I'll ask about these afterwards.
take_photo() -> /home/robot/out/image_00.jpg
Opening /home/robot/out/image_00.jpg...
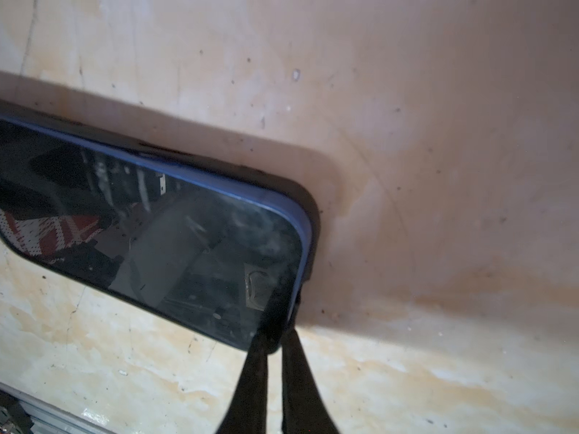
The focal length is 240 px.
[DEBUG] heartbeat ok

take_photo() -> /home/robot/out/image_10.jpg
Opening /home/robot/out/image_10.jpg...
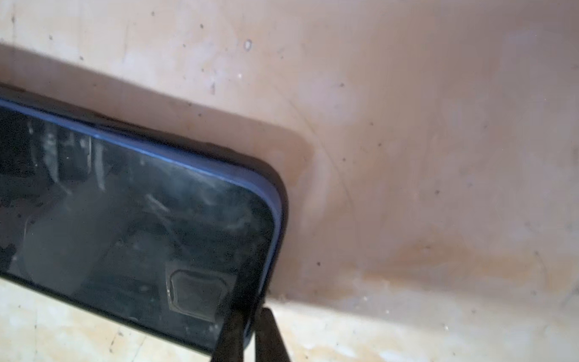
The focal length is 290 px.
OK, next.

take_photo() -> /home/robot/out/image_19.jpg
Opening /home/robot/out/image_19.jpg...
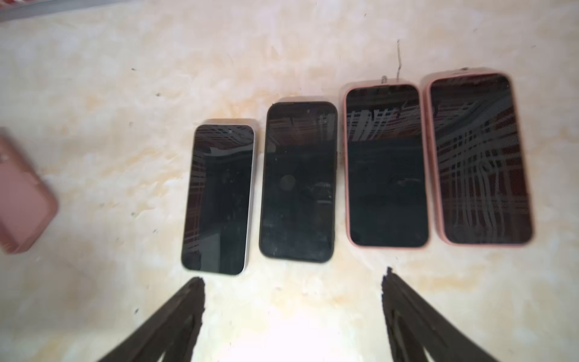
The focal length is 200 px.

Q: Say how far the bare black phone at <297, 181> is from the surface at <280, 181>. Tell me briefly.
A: Best guess: 1.8 cm.
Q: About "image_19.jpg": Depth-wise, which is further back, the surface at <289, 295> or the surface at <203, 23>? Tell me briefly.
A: The surface at <203, 23>.
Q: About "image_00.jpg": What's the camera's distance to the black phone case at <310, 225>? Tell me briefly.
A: 7.4 cm, roughly.
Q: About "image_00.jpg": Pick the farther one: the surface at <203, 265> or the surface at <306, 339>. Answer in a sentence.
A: The surface at <306, 339> is more distant.
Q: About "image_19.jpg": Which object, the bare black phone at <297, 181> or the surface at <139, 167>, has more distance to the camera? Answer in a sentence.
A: The surface at <139, 167> sits farther back.
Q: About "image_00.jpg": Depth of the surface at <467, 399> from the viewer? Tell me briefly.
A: Somewhere near 10.0 cm.
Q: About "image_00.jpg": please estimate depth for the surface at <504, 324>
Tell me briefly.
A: Maybe 8.2 cm.
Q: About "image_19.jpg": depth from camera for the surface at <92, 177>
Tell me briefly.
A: Depth: 24.8 cm.
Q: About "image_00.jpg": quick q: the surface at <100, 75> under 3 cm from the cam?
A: no
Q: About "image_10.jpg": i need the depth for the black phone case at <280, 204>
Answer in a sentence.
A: It's 8.2 cm away.
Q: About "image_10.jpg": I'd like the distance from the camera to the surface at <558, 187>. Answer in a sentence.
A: The camera is 8.8 cm from the surface at <558, 187>.
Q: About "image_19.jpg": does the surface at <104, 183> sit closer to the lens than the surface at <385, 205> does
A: no
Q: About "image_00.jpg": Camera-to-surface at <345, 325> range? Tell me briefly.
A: About 9.7 cm from the camera.
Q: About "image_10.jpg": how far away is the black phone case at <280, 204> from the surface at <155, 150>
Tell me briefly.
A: roughly 3.8 cm
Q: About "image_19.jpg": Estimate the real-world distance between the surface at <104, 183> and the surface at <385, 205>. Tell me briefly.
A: Best guess: 32.1 cm.
